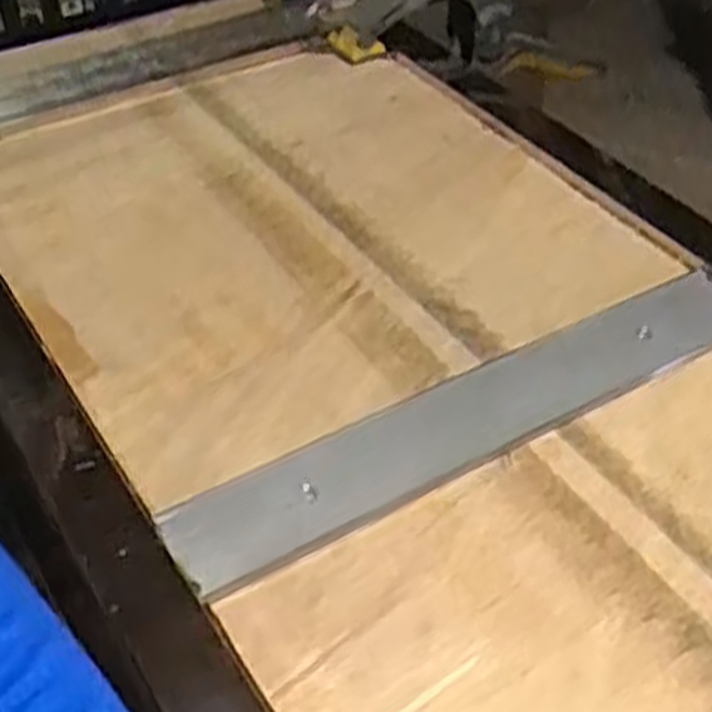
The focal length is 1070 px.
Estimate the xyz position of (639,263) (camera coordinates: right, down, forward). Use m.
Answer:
(0.124, -0.040, 0.463)

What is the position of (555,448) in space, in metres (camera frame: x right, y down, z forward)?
(0.072, 0.033, 0.386)

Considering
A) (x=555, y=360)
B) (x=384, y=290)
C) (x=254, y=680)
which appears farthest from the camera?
(x=384, y=290)

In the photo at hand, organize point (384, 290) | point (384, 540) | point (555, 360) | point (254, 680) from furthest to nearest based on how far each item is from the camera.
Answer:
point (384, 290) > point (555, 360) > point (384, 540) > point (254, 680)

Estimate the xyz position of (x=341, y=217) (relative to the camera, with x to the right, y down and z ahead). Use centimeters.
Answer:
(-0.7, -6.5, 50.3)

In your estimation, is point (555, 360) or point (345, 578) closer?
point (345, 578)

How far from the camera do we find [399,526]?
36.1 cm

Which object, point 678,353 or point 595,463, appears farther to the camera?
point 678,353

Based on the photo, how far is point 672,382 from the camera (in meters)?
0.41

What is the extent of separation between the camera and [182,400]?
1.350 feet

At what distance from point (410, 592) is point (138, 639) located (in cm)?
8.4

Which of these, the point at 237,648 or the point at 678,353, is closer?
the point at 237,648

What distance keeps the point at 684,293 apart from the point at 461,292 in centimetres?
9.4

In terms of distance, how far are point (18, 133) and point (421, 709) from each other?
0.39 metres

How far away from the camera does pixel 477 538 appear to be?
14.03 inches

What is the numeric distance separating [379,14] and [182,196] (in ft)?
0.72

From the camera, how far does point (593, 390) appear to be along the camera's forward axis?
1.324ft

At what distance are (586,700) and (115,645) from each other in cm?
13.9

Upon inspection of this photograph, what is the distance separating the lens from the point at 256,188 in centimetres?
52.5

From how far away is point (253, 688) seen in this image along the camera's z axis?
12.40 inches

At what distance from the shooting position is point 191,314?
1.470ft

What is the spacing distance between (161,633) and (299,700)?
0.155 ft

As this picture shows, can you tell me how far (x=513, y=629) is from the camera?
0.33 metres
